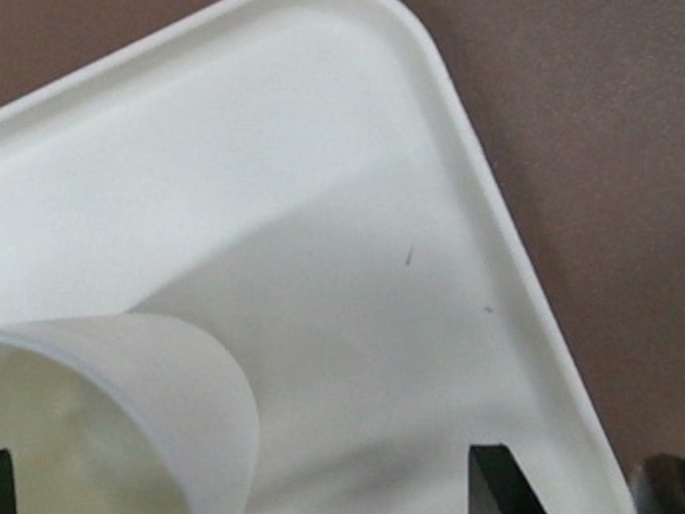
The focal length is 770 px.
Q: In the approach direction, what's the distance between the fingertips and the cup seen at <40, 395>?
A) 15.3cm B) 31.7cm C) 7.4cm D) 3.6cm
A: D
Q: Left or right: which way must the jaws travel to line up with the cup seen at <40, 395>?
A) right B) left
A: B
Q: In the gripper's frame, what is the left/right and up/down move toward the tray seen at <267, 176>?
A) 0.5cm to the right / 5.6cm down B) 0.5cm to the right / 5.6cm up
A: B
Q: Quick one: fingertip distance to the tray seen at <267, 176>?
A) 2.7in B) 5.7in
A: A
